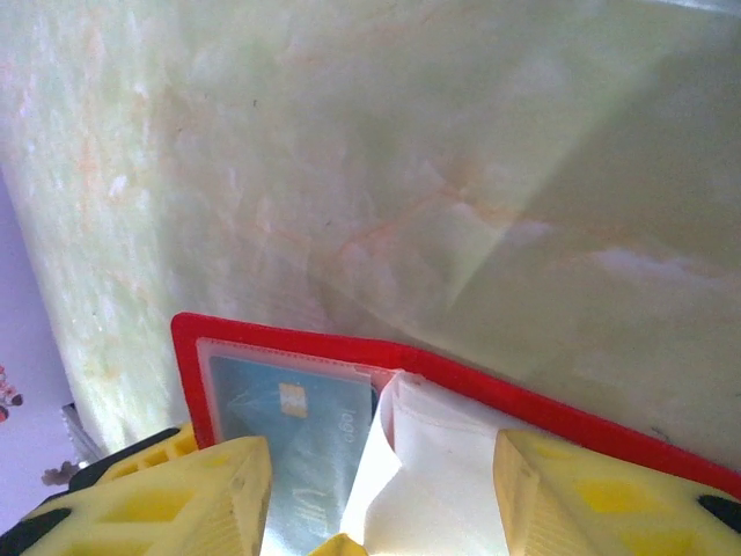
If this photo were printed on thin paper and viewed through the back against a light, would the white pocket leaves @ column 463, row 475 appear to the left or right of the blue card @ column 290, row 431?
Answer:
left
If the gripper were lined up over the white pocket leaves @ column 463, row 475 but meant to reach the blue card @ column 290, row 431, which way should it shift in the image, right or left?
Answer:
left
